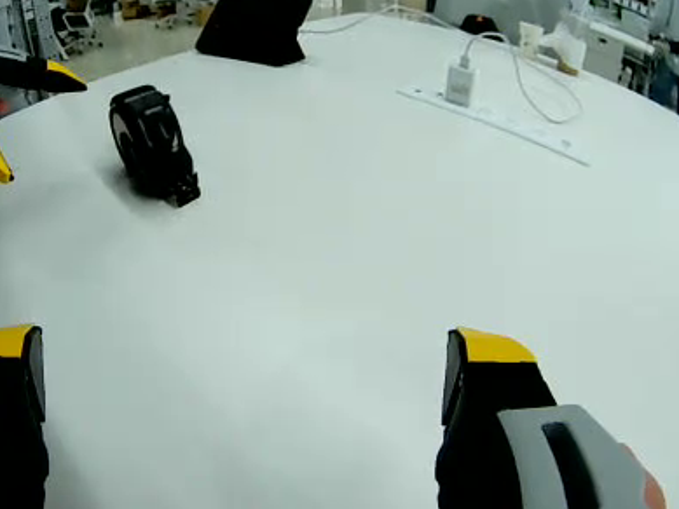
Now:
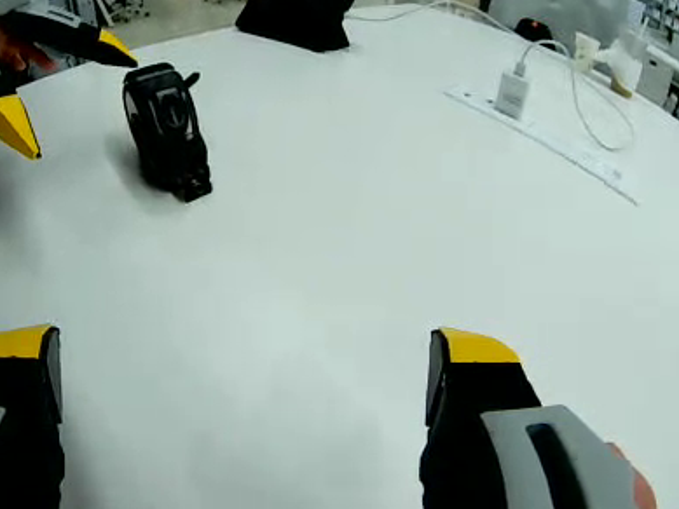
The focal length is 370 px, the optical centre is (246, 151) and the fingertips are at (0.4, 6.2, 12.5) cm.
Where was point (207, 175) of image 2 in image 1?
[195, 181]
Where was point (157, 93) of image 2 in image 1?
[145, 111]
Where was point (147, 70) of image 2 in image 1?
[132, 92]
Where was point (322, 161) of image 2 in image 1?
[294, 161]
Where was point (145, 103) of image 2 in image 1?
[135, 121]
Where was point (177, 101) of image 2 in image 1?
[164, 117]
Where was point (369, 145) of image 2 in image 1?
[334, 143]
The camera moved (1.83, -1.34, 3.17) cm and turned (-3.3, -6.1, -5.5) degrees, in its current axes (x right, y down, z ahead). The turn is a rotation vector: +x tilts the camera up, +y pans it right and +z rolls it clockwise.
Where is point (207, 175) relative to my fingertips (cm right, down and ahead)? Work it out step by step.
Same point in image 1: (195, 181)
Lens distortion: small
Without the rotation = (195, 181) rotated by (3.3, 6.1, 5.5) degrees = (233, 156)
Parallax in x = 233 - 207 = 26 px
Pixels from centre = 233 - 246 = -13 px
Depth = (focal length · move right - pixels from centre · move ahead) / parallax = (370 · 1.83 - (-13) · 3.17) / 26 = (677.1 - (-41.21)) / 26 = 718.31 / 26 = 27.6 cm
Right of the camera = (x - centre x) · depth / focal length = (207 - 246) · 27.6 / 370 = -2.9 cm
Down from the camera = (y - centre y) · depth / focal length = (175 - 151) · 27.6 / 370 = 1.8 cm
From the fingertips = (right, down, depth) - fingertips = (-2.9, 1.8, 27.6) - (0.4, 6.2, 12.5) = (-3.3, -4.4, 15.1) cm
Is that point where the fingertips would close? no
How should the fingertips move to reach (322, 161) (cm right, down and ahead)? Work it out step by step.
Same point in image 1: (294, 161)
Lens distortion: small
Without the rotation = (294, 161) rotated by (3.3, 6.1, 5.5) degrees = (335, 146)
Parallax in y = 146 - 161 = -15 px
Pixels from centre = 146 - 151 = -5 px
Depth = (focal length · move down - pixels from centre · move ahead) / parallax = (370 · (-1.34) - (-5) · 3.17) / (-15) = (-495.8 - (-15.85)) / (-15) = -479.95 / (-15) = 32.0 cm
Right of the camera = (x - centre x) · depth / focal length = (322 - 246) · 32.0 / 370 = 6.6 cm
Down from the camera = (y - centre y) · depth / focal length = (161 - 151) · 32.0 / 370 = 0.9 cm
From the fingertips = (right, down, depth) - fingertips = (6.6, 0.9, 32.0) - (0.4, 6.2, 12.5) = (6.2, -5.3, 19.5) cm
Is that point where the fingertips would close? no
